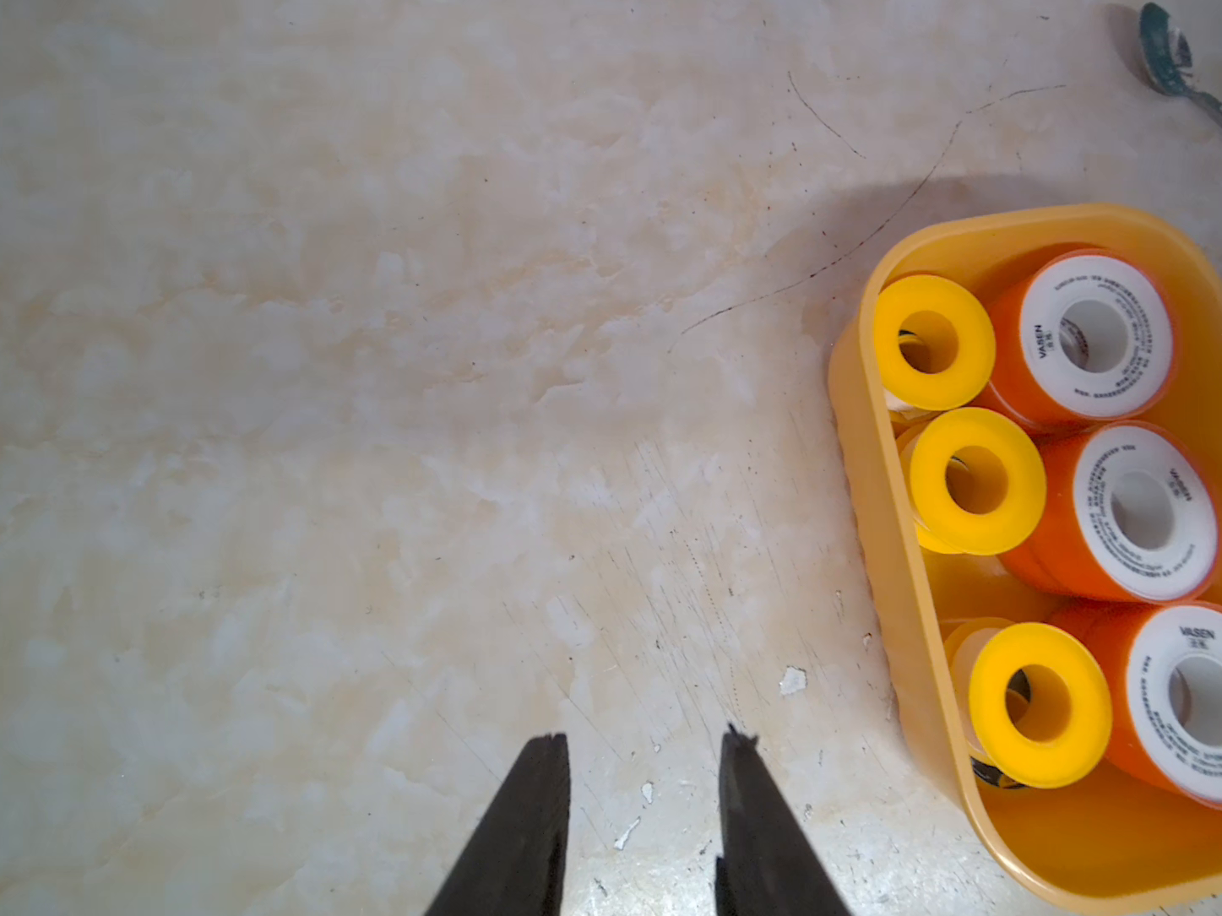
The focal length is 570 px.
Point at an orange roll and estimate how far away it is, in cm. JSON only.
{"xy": [1212, 739], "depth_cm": 22.0}
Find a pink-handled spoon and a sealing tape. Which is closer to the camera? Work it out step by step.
Pink-handled spoon: pixel (1167, 54), depth ≈ 32.0 cm
Sealing tape: pixel (1083, 325), depth ≈ 25.3 cm
Compare the depths: 25.3 < 32.0
Closer to the camera: sealing tape
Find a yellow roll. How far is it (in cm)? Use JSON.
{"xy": [970, 462], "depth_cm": 24.6}
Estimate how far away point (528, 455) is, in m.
0.271
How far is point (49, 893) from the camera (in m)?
0.231
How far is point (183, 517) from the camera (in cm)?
25.8
